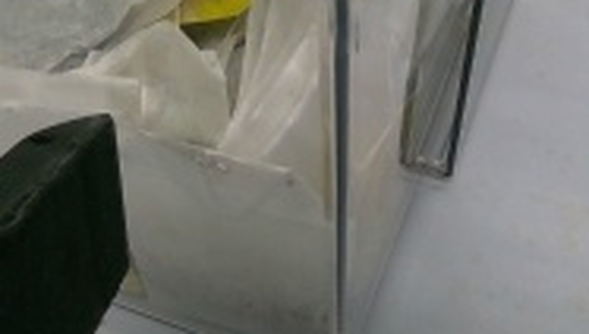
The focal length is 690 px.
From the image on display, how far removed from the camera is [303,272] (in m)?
0.122

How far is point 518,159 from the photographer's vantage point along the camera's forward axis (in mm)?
182

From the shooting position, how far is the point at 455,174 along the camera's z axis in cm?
18.0

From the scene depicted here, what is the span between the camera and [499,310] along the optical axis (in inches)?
6.11

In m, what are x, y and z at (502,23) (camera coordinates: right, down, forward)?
(0.068, -0.047, 0.217)

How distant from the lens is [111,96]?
0.358 feet

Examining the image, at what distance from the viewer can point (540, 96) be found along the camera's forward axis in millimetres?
196

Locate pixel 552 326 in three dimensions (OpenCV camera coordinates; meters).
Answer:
(0.058, 0.036, 0.152)

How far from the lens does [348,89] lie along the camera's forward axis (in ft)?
0.288

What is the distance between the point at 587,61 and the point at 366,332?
113 mm

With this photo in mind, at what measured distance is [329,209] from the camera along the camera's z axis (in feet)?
0.353

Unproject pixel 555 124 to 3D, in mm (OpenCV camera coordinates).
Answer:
(74, -12, 189)

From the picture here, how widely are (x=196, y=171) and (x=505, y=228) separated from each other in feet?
0.294

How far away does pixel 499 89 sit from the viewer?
19.9 cm
